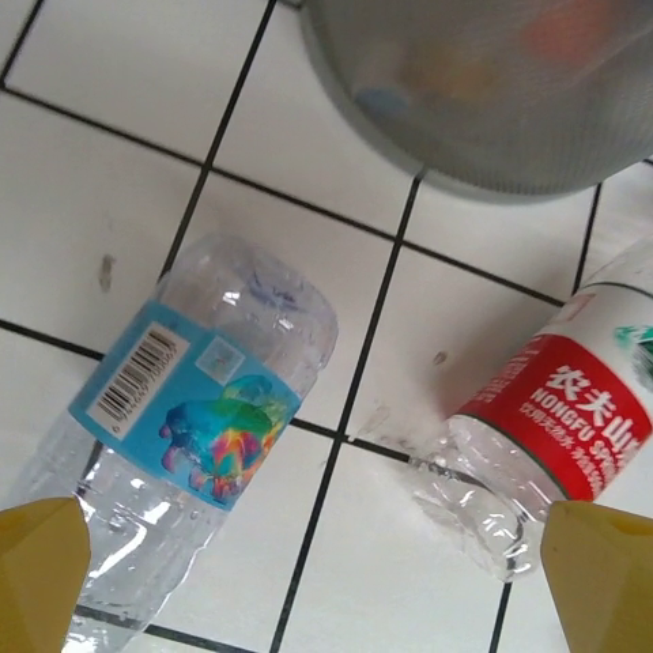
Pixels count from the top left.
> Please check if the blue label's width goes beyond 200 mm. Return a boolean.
False
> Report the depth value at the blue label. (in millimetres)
171 mm.
